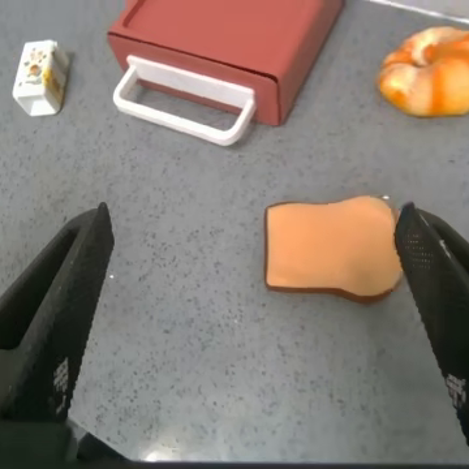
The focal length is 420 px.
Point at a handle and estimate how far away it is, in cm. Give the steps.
Position in the image: (181, 80)
Opposite edges: (175, 130), (194, 73)
Size in the image = sqrt((194 - 175)^2 + (130 - 73)^2) = 60 px
Actual size ≈ 6.1 cm
Distance = focal length * actual size / size in the image = 420 * 6.1 / 60 = 42.7 cm
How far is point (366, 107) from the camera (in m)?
0.447
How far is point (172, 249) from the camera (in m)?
0.422
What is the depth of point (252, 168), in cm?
44.2
